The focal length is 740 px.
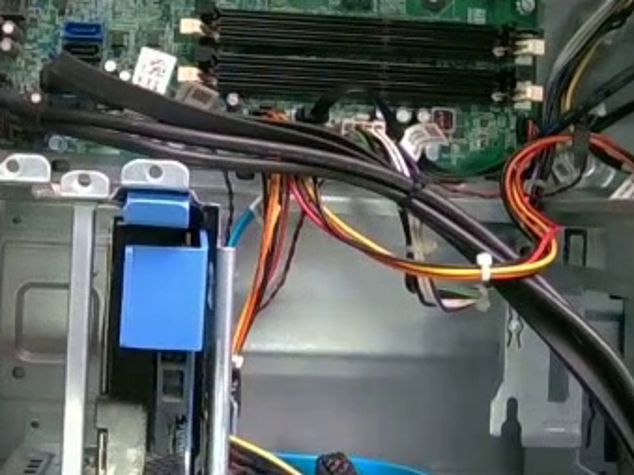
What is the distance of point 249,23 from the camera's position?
320 mm

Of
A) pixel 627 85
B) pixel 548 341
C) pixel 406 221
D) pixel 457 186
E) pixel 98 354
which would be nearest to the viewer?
pixel 98 354

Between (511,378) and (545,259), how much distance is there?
6.3 cm

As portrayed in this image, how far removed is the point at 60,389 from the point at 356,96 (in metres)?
0.19

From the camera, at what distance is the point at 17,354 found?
1.064ft

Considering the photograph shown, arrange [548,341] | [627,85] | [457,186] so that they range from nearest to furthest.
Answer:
[548,341] < [457,186] < [627,85]

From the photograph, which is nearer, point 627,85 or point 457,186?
point 457,186

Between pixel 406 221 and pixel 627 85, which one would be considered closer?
pixel 406 221

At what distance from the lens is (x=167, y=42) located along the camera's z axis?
12.51 inches

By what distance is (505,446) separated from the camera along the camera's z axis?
37.1 centimetres

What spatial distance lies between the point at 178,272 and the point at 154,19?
6.79 inches

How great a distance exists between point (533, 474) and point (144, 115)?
237mm

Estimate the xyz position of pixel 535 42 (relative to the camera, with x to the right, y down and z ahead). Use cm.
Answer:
(9.4, -8.5, 33.2)

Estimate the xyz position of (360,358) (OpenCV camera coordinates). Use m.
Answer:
(0.019, 0.056, 0.358)

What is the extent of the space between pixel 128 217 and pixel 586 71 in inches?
10.07

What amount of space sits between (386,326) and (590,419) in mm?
96

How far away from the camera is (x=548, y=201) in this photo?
0.33 m

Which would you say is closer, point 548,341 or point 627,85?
point 548,341

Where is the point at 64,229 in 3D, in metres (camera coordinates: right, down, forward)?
(-0.115, -0.004, 0.327)

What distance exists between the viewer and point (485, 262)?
259mm

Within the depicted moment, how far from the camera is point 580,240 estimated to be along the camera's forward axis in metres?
0.32

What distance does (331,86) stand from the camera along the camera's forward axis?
1.068 feet

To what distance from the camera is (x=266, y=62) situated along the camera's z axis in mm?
321
